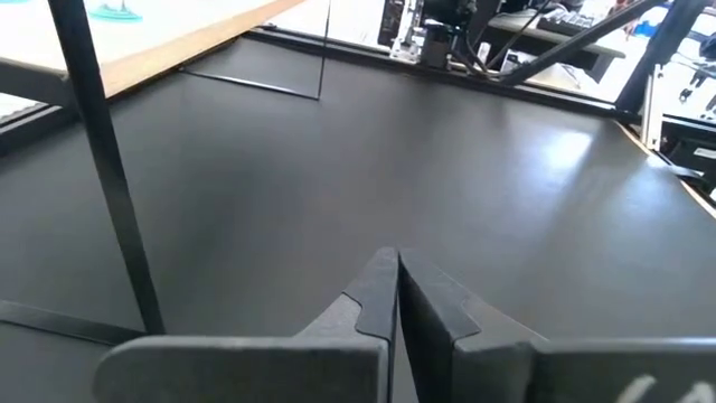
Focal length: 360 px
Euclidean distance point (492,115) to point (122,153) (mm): 484
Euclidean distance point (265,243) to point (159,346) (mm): 233
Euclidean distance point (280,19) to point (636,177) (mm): 705
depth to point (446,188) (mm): 367
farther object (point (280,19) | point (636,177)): point (280,19)
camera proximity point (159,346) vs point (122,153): point (159,346)
